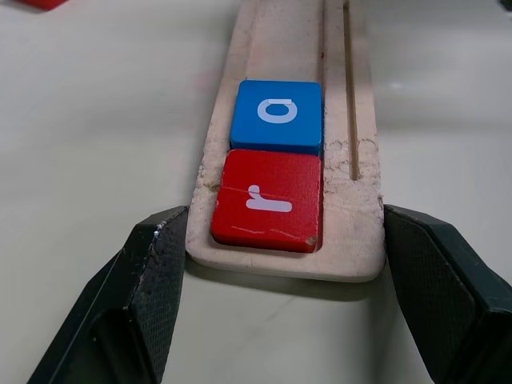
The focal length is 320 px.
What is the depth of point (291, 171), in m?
0.101
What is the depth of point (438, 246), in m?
0.070
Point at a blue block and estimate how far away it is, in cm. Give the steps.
Pixel: (278, 114)
Endpoints: (234, 114), (321, 119)
Apparent size = √((321 - 234)² + (119 - 114)²) = 87 px
Actual size ≈ 3.2 cm
Distance from the camera = focal length × actual size / apparent size = 320 × 3.2 / 87 = 11.8 cm
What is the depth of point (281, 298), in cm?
10.2
